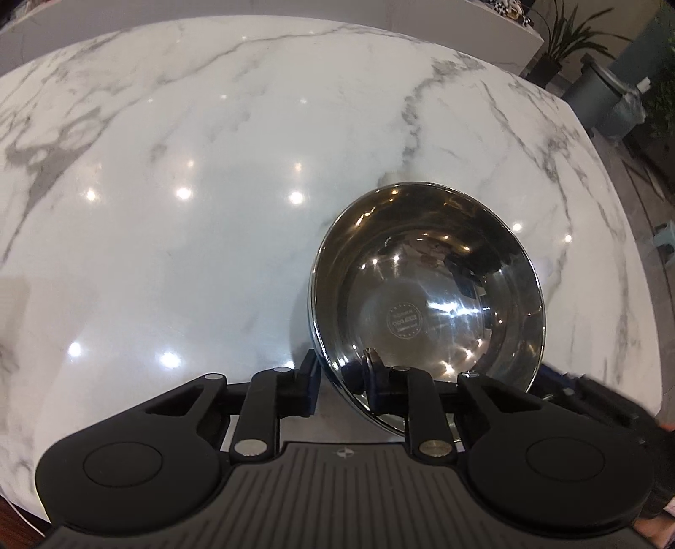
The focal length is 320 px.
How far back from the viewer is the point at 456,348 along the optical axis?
0.179 metres

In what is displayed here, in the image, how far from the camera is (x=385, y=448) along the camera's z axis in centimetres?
6.2

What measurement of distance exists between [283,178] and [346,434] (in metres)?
0.169

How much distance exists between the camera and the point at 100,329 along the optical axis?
15.0cm

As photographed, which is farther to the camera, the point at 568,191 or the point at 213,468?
the point at 568,191

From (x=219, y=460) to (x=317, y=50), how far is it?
362mm

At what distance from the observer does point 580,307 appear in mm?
237

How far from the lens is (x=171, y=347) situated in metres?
0.158

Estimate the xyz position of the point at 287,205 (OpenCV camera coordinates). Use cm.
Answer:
(-3.7, -5.1, 20.3)

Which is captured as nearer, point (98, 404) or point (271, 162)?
point (98, 404)

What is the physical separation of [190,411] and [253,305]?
110 millimetres

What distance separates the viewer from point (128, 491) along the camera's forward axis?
4.0 centimetres

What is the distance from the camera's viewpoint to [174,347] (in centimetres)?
15.9

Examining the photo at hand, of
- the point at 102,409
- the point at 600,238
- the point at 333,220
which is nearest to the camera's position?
the point at 102,409

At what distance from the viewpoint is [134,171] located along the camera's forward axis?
186 millimetres

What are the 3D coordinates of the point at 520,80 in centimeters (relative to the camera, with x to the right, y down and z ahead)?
(28.8, -32.7, 37.2)

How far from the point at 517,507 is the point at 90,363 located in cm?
21.1

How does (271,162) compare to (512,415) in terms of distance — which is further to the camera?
(271,162)

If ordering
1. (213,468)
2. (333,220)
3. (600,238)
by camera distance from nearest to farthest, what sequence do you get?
(213,468), (333,220), (600,238)

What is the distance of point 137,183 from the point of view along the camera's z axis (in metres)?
0.184

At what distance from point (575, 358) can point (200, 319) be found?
29.6cm

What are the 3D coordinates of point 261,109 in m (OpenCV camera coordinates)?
(-0.068, -0.143, 0.227)

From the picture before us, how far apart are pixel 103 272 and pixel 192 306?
0.232 feet
